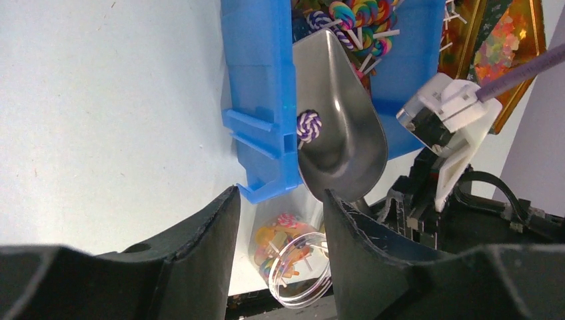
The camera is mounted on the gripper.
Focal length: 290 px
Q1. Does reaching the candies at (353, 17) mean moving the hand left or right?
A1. right

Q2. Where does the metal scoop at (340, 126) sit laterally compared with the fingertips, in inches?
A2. right by 2.0

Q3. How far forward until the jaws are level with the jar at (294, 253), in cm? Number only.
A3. 3.4

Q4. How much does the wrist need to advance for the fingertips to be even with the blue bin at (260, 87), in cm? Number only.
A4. 8.2

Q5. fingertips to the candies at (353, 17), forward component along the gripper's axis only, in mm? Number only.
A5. 146

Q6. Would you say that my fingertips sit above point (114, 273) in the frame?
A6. yes

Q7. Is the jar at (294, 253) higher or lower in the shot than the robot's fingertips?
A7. lower

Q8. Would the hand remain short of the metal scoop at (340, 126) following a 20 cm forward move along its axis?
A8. no

